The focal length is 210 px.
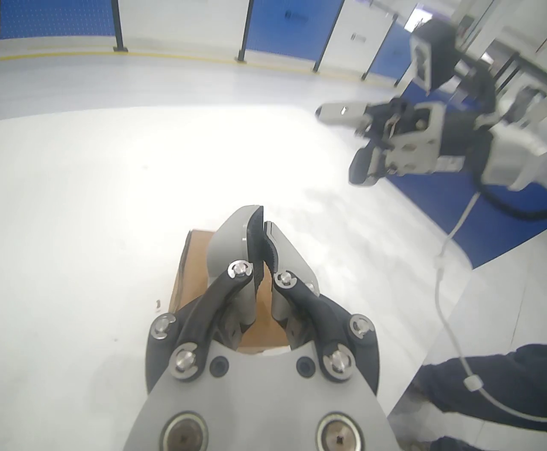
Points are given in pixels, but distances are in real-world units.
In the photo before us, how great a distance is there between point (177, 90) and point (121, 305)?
2.22 m

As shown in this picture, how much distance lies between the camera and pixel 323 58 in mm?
3102

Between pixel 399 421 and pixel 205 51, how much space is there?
3.57 metres

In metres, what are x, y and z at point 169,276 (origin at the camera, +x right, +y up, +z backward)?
(-0.103, -0.055, -0.218)

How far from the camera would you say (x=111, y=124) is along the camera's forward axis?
1.109 ft

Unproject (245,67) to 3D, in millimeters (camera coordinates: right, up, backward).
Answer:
(-265, 2084, -2621)

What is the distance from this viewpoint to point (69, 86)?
1.48m

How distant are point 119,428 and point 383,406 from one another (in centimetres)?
23.8

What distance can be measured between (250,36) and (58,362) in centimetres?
340.3

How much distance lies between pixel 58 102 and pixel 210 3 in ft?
6.31

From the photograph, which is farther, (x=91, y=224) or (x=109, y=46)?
(x=109, y=46)

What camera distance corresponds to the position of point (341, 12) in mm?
2639

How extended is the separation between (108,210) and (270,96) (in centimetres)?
249.4

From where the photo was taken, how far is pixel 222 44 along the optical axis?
95.66 inches

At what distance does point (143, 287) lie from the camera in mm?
204

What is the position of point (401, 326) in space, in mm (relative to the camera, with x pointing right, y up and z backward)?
(175, -129, -254)

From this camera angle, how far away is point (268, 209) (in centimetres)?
31.9

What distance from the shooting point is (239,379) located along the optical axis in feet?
0.18

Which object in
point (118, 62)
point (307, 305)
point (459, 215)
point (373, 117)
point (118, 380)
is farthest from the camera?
point (118, 62)

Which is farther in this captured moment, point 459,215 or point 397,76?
point 397,76

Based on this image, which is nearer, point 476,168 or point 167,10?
point 476,168

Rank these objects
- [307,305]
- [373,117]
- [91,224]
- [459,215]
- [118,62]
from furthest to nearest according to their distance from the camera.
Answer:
[118,62]
[459,215]
[91,224]
[373,117]
[307,305]

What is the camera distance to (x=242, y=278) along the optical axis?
0.285 ft
